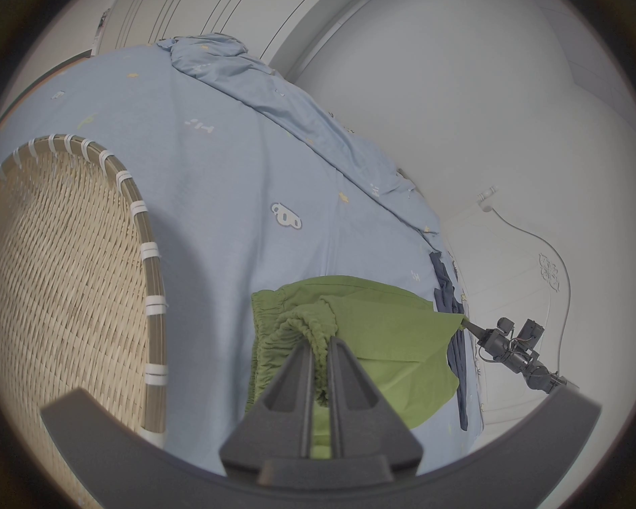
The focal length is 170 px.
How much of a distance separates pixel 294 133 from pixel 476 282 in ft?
4.005

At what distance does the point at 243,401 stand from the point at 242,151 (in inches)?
12.90

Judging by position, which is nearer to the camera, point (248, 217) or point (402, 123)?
point (248, 217)

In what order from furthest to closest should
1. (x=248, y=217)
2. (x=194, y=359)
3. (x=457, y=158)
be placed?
1. (x=457, y=158)
2. (x=248, y=217)
3. (x=194, y=359)

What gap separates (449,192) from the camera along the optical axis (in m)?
1.249

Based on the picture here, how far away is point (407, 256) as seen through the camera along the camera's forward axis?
490 mm

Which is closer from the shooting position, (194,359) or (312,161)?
(194,359)

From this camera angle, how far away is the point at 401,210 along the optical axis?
1.920 feet

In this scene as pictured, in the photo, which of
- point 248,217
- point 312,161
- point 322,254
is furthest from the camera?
point 312,161

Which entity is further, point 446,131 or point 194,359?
point 446,131

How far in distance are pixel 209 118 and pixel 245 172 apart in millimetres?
153

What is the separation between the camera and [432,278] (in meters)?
0.579

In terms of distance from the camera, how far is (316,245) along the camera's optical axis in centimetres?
25.9

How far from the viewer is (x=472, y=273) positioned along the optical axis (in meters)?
0.871

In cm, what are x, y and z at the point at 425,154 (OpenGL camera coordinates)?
(94.6, 87.9, -125.3)

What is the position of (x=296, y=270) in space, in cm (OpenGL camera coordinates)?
(-2.6, -2.0, -21.5)

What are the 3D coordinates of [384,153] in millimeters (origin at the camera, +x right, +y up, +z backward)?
(302, 460, -696)

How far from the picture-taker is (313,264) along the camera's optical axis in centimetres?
23.9

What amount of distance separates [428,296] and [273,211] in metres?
0.502

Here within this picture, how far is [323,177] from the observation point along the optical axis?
0.370 m

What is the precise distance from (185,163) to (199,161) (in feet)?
0.066

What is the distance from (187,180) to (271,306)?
6.99 inches

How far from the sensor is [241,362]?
0.422ft
